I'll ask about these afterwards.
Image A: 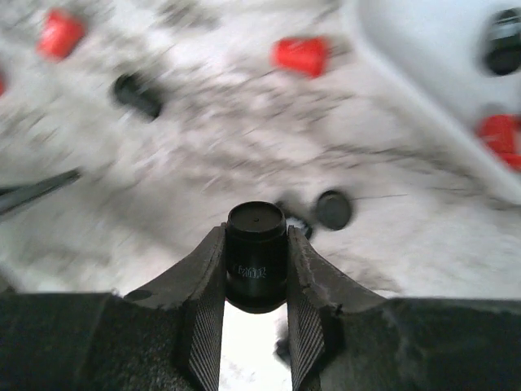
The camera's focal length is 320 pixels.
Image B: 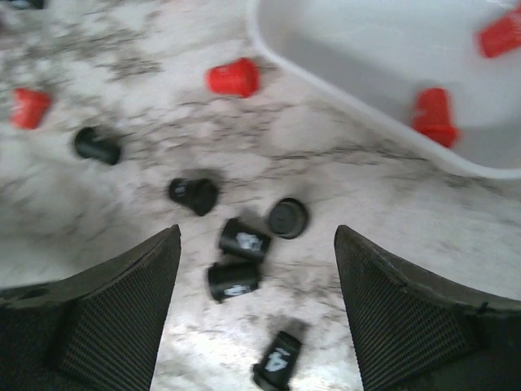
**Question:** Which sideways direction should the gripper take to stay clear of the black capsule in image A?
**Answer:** Right

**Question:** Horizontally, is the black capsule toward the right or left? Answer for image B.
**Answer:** Left

